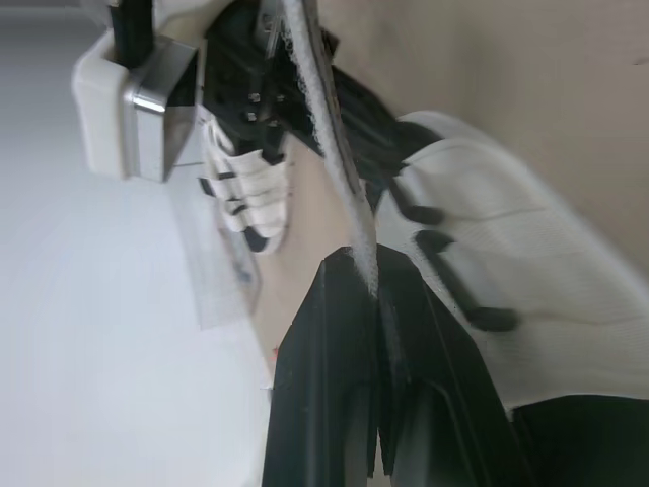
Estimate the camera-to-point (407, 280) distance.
2.8 inches
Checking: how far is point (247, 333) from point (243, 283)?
4.6 inches
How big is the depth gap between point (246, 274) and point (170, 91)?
20.3 inches
